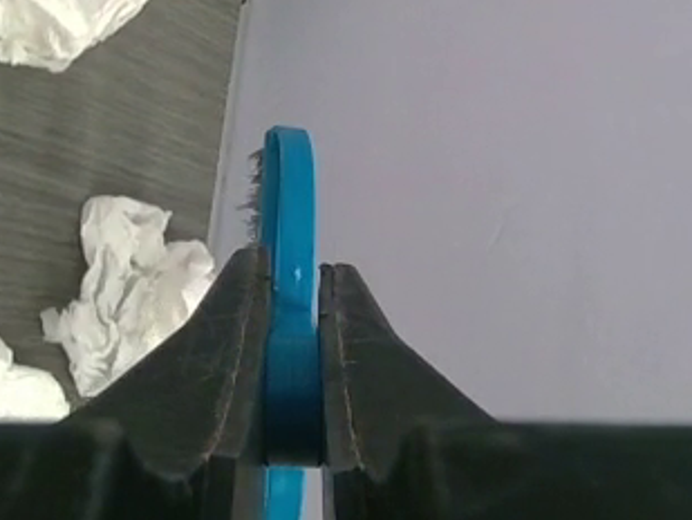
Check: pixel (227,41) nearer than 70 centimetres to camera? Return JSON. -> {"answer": true}
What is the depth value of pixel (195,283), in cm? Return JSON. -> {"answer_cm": 32.3}
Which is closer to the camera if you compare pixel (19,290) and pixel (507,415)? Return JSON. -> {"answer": "pixel (19,290)"}
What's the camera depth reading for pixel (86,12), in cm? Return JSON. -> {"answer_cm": 27.0}
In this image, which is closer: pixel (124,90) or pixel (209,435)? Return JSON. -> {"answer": "pixel (209,435)"}
